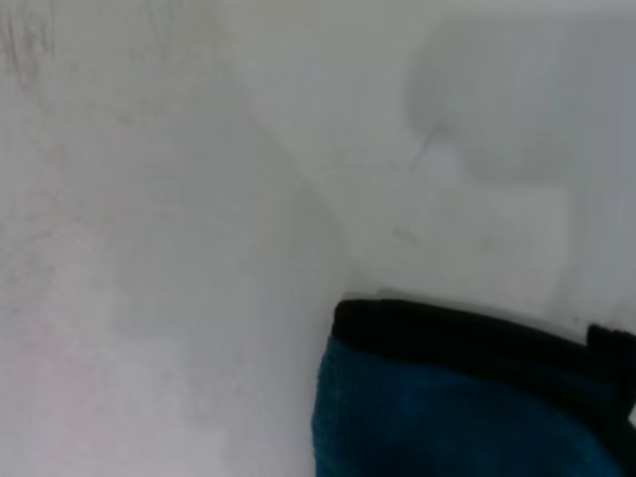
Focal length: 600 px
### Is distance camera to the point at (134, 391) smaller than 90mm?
No.

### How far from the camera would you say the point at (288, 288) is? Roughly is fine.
~181mm.

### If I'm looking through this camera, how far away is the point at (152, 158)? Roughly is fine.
~177mm.

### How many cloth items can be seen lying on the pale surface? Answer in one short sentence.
There is one cloth item.

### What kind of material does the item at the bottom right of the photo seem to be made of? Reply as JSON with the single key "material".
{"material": "fabric"}

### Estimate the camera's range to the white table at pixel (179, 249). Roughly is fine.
~179mm.

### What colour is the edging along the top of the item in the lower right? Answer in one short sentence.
The edging is black.

